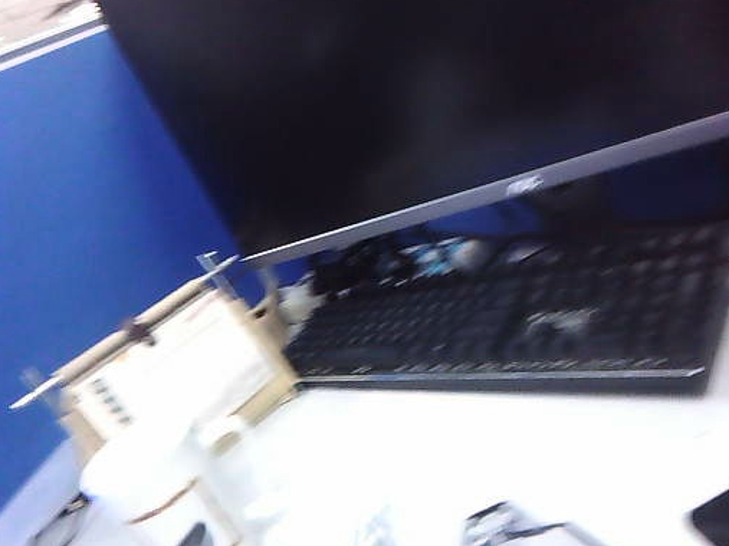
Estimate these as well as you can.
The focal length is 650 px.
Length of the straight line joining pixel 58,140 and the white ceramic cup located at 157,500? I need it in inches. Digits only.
21
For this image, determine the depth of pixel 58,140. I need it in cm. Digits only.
80
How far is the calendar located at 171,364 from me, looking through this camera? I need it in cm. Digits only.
64
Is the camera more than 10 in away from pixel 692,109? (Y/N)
Y.
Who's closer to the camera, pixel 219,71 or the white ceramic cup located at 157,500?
white ceramic cup located at 157,500
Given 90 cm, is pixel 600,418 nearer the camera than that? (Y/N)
Y.
